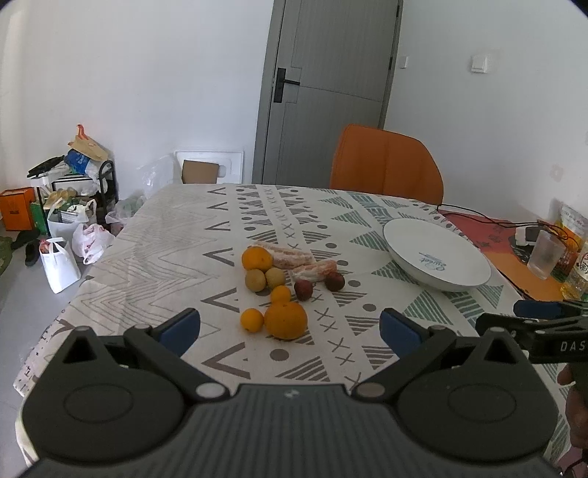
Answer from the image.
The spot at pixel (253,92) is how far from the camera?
around 59.3 inches
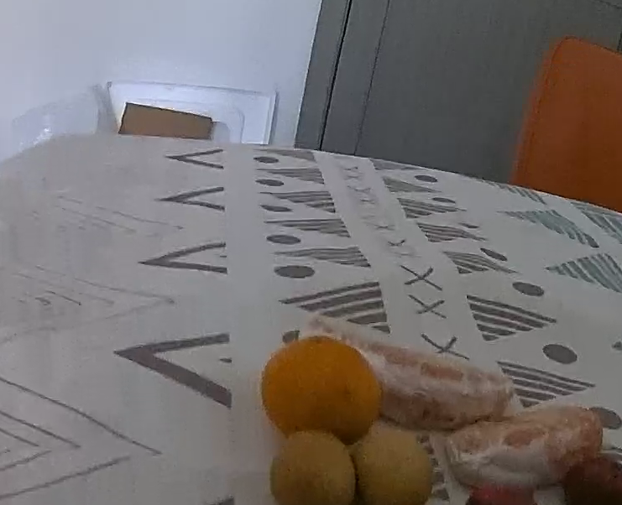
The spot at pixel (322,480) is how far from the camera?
around 6.5 inches
